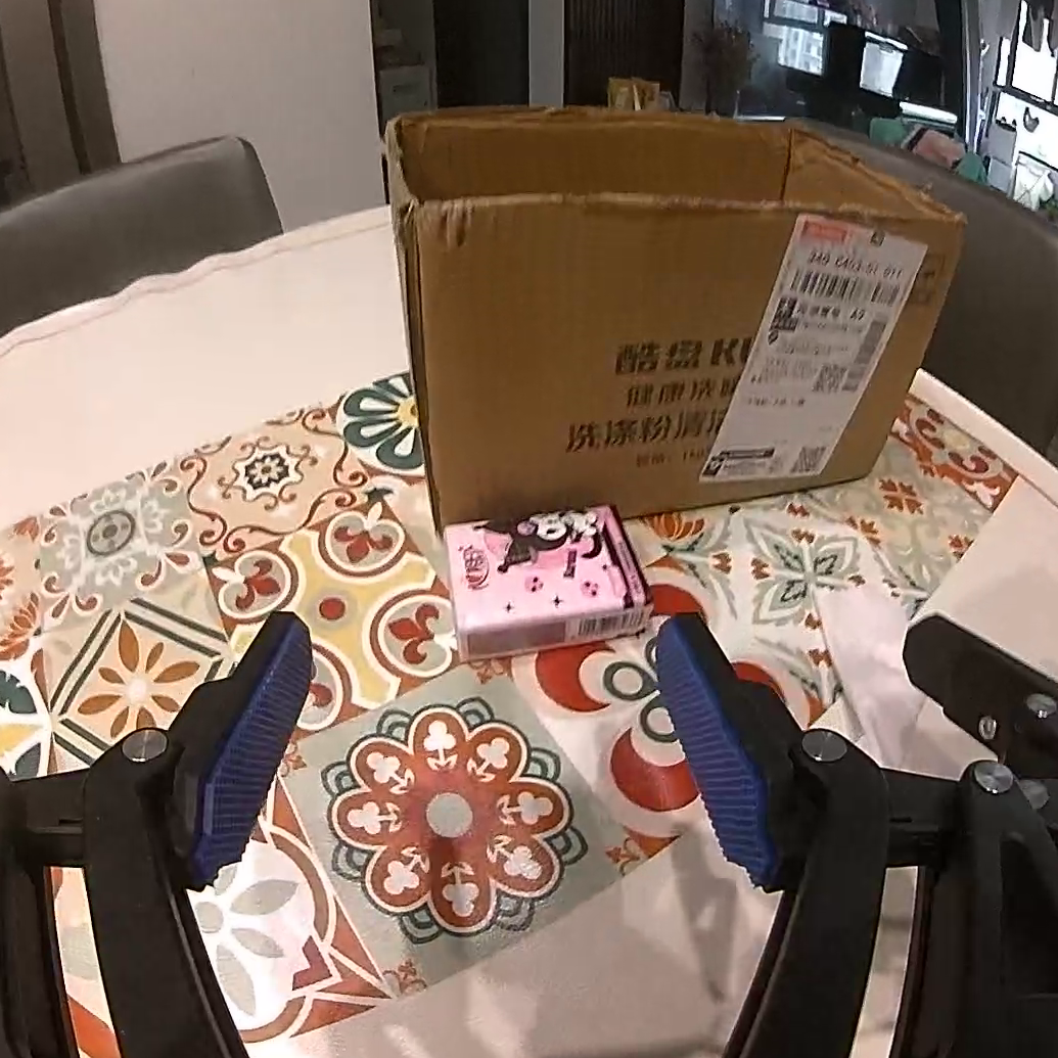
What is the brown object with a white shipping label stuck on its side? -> It is a cardboard box with an open top.
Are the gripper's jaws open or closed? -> Open
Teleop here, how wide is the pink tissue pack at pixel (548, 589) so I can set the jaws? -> ~70 mm
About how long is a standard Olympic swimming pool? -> 50 metres
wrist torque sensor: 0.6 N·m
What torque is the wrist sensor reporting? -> The wrist sensor reports a torque of 0.6 N·m.
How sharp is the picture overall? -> Fairly clear, but a bit grainy
